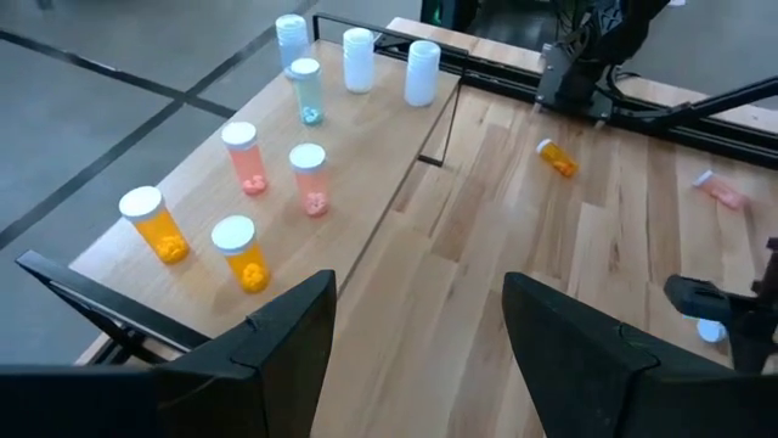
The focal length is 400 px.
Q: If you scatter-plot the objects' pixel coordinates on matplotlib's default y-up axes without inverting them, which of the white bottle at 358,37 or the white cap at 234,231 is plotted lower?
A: the white bottle
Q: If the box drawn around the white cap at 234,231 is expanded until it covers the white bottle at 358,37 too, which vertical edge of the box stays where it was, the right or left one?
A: left
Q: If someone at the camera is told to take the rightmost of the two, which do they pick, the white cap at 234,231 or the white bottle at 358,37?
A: the white bottle
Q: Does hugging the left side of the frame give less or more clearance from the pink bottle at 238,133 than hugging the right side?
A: less
